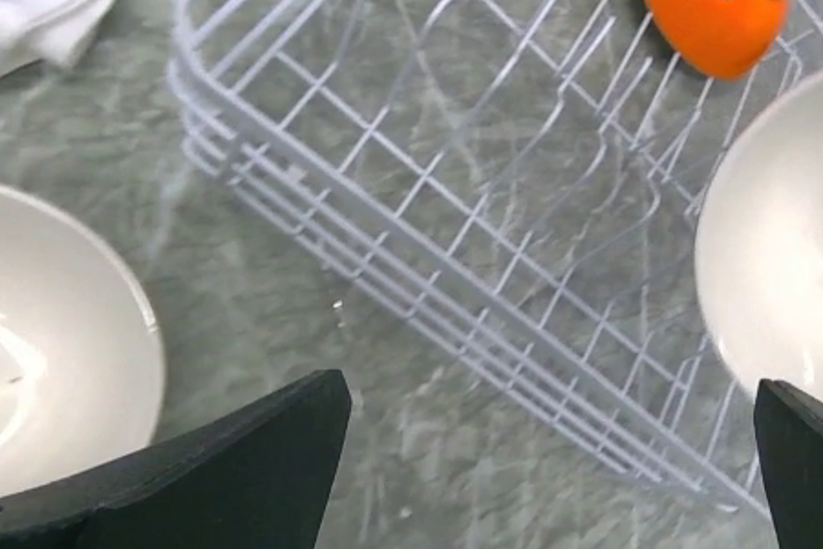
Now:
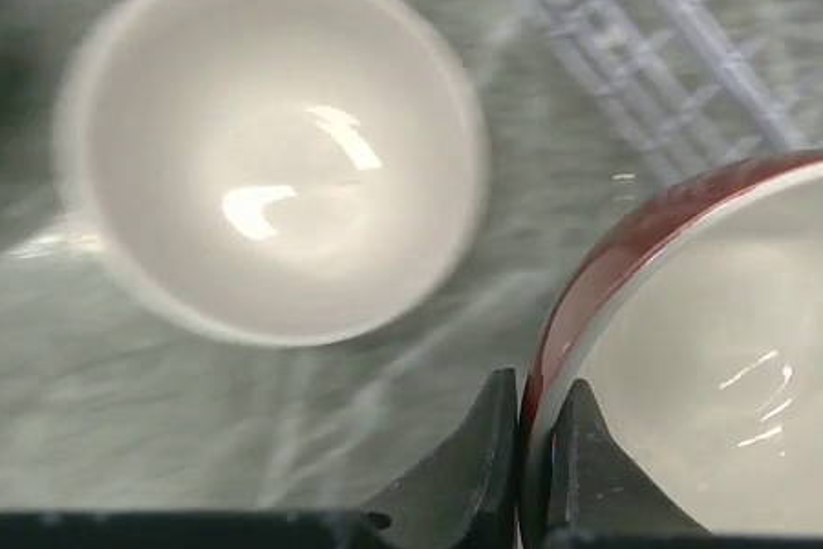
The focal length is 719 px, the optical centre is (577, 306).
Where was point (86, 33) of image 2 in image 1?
out of view
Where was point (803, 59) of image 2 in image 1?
[492, 159]
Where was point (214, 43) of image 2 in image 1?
out of view
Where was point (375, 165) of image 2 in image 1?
[36, 356]
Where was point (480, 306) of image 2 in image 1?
hidden
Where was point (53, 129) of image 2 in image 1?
out of view
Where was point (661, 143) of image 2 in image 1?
[369, 263]
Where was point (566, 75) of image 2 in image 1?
[254, 217]
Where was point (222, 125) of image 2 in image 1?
out of view
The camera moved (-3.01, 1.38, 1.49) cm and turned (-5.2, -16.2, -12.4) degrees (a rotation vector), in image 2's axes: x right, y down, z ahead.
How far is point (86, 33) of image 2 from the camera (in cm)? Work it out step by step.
Same point in image 1: out of view, so can't triangulate
Depth ≈ 24.2 cm
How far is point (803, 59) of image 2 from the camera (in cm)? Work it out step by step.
Same point in image 1: (492, 159)
Lens distortion: small
Corrected for the turn = (492, 159) rotated by (5.2, 16.2, 12.4) degrees = (738, 94)
Parallax in x = 738 − 803 = -65 px
Pixels from centre = 738 − 577 = 161 px
Depth = (focal length × move right − pixels from centre × move ahead) ÷ parallax = (719 × (-3.01) − 161 × 1.49) ÷ (-65) = (-2164.19 − 239.89) ÷ (-65) = -2404.08 ÷ (-65) = 37.0 cm
